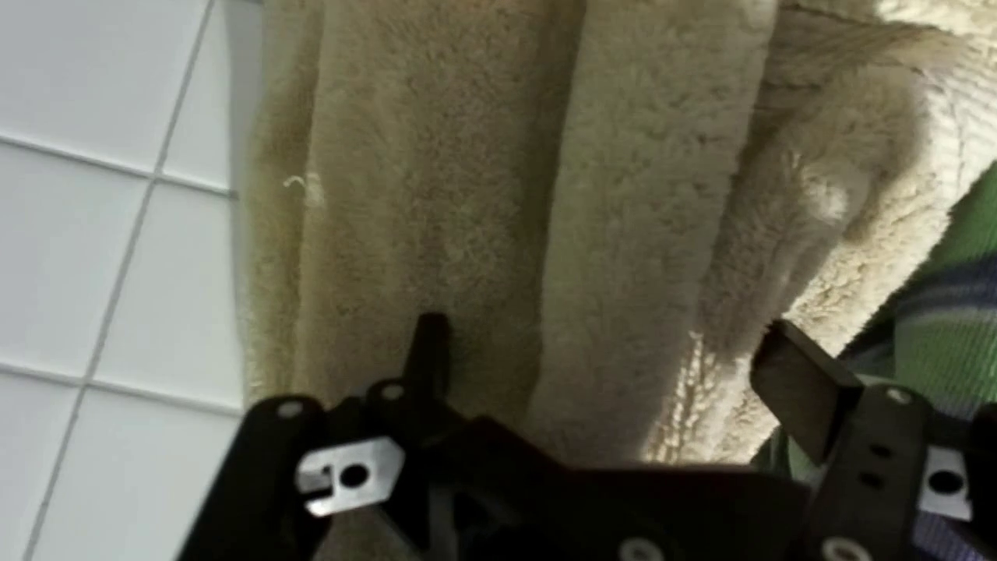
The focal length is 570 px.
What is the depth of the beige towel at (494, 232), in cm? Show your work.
Physical size ≈ 18.3 cm
Endpoints: (242, 232), (942, 232)
Size in the image = 942 − 242 = 700 px
Depth = focal length × physical size ÷ size in the image = 570 × 18.3 ÷ 700 = 14.9 cm
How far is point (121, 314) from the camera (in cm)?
19.1
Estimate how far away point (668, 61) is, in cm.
10.8
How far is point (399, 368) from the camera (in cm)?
15.1
